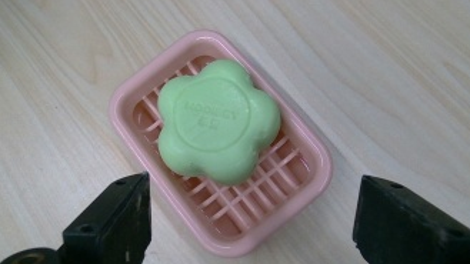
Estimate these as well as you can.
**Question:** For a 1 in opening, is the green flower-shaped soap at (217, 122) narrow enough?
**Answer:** No

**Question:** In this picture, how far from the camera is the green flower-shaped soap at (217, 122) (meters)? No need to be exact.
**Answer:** Roughly 0.15 m

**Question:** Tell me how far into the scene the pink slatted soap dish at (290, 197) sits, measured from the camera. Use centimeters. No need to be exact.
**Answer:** Roughly 17 cm

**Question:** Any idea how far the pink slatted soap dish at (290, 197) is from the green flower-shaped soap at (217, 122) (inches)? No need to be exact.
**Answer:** Roughly 2 in

